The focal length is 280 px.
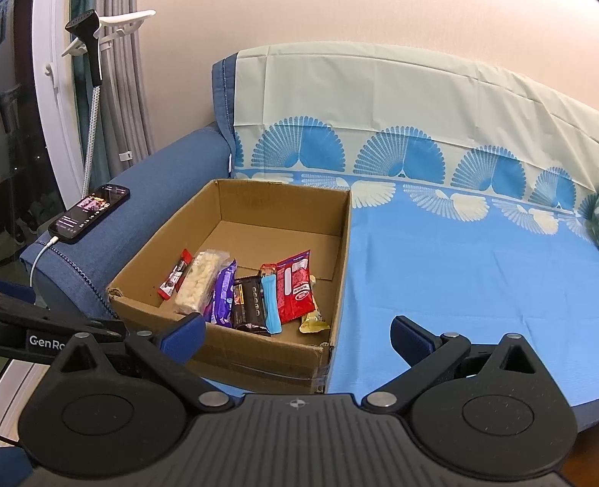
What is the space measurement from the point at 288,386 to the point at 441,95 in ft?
2.619

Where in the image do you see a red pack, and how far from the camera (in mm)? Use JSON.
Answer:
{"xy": [295, 287], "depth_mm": 410}

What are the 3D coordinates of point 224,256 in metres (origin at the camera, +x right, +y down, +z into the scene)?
(-0.120, 0.020, 0.445)

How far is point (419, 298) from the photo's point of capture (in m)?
0.460

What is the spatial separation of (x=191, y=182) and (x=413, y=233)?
0.517 metres

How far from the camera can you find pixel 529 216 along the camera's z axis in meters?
0.679

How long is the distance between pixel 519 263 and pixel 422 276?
0.914 ft

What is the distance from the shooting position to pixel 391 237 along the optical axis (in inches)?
24.09

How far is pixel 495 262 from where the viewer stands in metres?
0.525

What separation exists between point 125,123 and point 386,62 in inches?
36.39

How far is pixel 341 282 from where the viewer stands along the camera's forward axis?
1.027ft

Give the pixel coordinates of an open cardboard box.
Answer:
(341, 261)

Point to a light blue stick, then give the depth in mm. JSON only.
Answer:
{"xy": [271, 302], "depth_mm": 403}

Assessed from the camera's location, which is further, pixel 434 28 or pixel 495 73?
pixel 434 28

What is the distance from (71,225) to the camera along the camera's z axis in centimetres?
33.9

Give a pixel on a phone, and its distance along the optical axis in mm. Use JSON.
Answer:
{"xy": [92, 211], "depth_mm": 376}

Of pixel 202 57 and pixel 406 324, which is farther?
pixel 202 57

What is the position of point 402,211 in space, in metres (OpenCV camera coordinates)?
(0.264, -0.083, 0.695)

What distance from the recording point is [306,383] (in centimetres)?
28.8

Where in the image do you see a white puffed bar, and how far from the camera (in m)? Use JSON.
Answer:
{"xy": [197, 281], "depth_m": 0.396}

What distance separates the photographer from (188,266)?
18.85 inches

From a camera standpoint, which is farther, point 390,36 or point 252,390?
point 390,36

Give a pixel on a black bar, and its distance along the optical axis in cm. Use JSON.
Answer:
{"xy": [248, 302], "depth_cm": 39.8}
